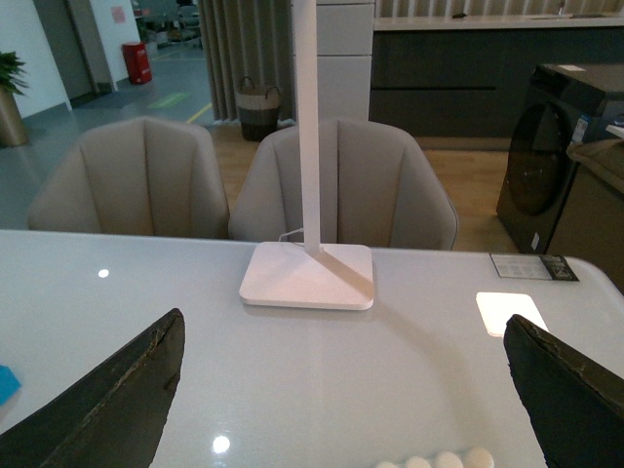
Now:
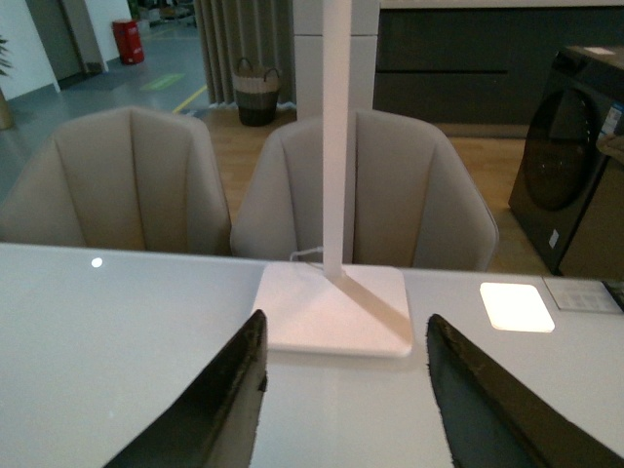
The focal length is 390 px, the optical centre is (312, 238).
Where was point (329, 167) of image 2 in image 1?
[305, 157]
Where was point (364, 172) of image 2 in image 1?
[344, 170]
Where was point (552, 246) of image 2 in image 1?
[534, 248]
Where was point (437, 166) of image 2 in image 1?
[405, 164]
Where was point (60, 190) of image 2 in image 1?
[83, 187]
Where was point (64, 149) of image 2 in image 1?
[87, 152]
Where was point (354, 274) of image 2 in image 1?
[330, 250]
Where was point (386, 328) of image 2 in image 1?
[353, 289]
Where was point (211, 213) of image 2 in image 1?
[212, 206]
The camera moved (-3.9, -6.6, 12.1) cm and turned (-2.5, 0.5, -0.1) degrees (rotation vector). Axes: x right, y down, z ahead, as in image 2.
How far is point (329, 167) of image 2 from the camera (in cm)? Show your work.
Same point in image 1: (305, 157)
Lens distortion: small
With the camera's turn undone = (305, 157) rotated by (2.5, -0.5, 0.1) degrees = (302, 139)
Parallax in y = 139 - 167 = -28 px
Pixels from centre = 139 - 238 = -99 px
Depth = (focal length · move down - pixels from centre · move ahead) / parallax = (390 · (-6.6) - (-99) · 12.1) / (-28) = (-2574 - (-1197.9)) / (-28) = -1376.1 / (-28) = 49.1 cm
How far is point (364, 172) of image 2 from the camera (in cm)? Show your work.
Same point in image 1: (344, 170)
Lens distortion: small
With the camera's turn undone = (344, 170) rotated by (2.5, -0.5, 0.1) degrees = (341, 152)
Parallax in x = 341 - 364 = -23 px
Pixels from centre = 341 - 312 = 29 px
Depth = (focal length · move right - pixels from centre · move ahead) / parallax = (390 · (-3.9) - 29 · 12.1) / (-23) = (-1521 - 350.9) / (-23) = -1871.9 / (-23) = 81.4 cm
